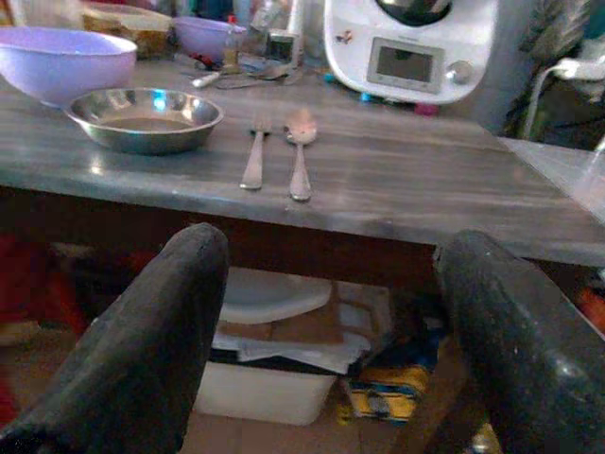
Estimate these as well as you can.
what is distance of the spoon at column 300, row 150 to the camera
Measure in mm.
approx. 389 mm
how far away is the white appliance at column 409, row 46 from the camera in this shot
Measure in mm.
approx. 630 mm
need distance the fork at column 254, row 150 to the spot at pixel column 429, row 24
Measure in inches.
approx. 17.7 in
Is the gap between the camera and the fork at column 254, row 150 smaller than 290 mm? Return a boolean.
false
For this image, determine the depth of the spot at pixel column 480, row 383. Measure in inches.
approx. 3.1 in
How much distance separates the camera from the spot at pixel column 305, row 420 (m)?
approx. 0.821 m
